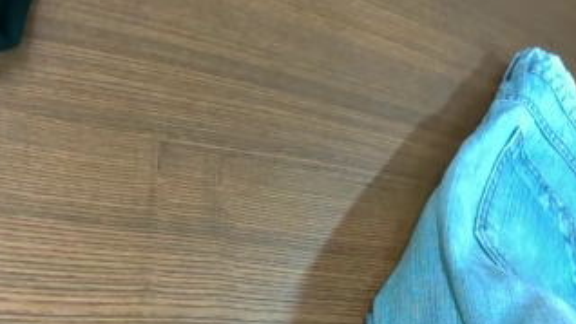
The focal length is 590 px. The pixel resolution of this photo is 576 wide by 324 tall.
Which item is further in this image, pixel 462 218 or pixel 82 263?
pixel 462 218

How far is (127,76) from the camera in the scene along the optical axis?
0.319 m

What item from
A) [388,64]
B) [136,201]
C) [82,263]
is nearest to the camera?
[82,263]

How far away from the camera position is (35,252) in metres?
0.266

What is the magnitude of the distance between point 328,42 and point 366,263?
0.152m

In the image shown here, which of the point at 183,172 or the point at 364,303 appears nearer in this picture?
the point at 183,172

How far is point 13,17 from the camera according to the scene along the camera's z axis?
275 mm

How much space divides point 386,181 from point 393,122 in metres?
0.047

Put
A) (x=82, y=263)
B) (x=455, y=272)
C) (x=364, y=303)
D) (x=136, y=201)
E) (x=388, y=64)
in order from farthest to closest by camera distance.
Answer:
(x=388, y=64)
(x=364, y=303)
(x=455, y=272)
(x=136, y=201)
(x=82, y=263)

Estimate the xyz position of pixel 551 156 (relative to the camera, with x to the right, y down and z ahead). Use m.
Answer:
(0.202, -0.004, 0.455)

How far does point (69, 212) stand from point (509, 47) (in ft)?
1.334

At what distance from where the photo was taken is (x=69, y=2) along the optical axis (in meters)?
0.314

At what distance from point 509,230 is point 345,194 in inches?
4.69

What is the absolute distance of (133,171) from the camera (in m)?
0.304

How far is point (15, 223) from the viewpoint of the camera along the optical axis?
0.873ft

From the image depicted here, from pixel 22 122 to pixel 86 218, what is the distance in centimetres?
5.5

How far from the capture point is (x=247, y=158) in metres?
0.344

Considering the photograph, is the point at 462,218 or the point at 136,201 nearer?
the point at 136,201

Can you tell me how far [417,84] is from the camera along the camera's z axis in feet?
1.461

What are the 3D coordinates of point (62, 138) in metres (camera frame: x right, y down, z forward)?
(-0.112, -0.011, 0.290)

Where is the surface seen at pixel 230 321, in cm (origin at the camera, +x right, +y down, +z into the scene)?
(-3.0, 8.5, 30.8)

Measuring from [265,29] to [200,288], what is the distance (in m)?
0.172

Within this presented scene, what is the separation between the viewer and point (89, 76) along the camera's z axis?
0.308 metres
